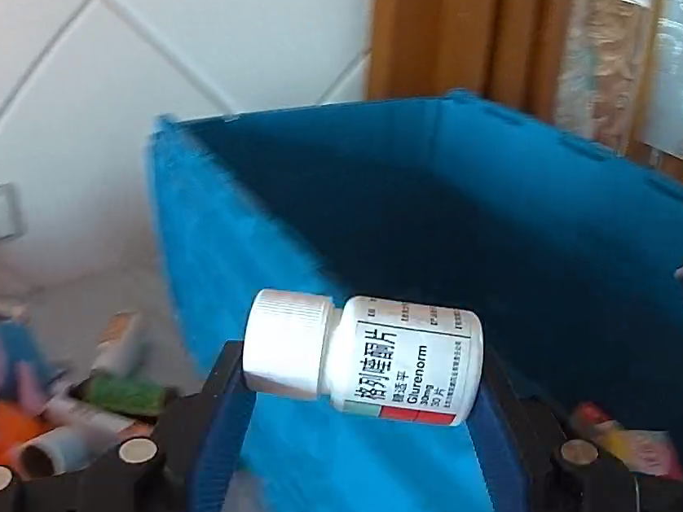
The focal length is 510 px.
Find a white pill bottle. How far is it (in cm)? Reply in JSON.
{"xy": [407, 361], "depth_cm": 10.2}
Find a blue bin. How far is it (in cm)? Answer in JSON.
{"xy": [457, 200], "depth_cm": 62.7}
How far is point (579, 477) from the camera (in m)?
0.07
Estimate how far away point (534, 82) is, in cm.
91.1
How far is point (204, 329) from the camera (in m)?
0.42
